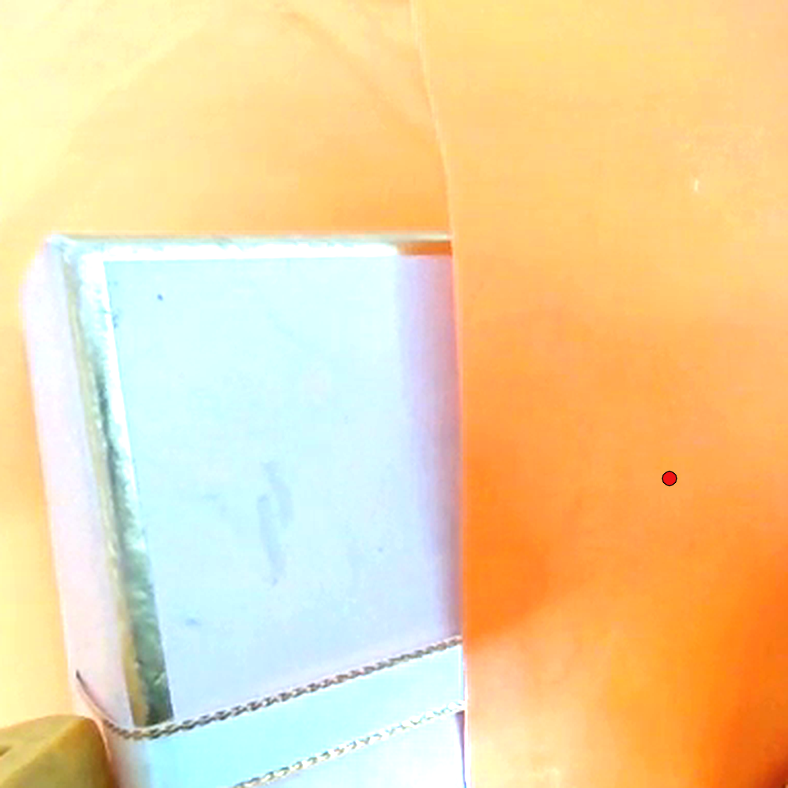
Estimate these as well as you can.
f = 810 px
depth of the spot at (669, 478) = 124 millimetres
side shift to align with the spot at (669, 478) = right 32 millimetres
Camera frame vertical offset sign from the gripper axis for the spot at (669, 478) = up
